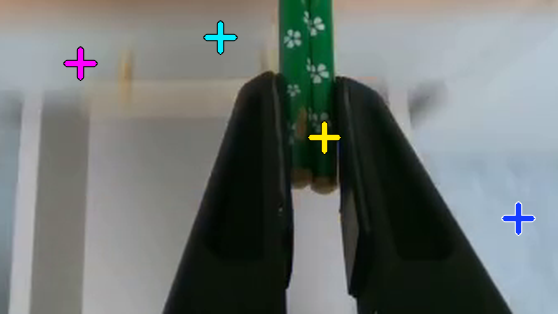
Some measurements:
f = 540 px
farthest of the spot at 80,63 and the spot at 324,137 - the spot at 80,63
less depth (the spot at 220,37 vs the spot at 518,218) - the spot at 220,37
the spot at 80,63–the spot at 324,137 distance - 0.272m
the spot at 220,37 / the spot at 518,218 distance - 0.843m
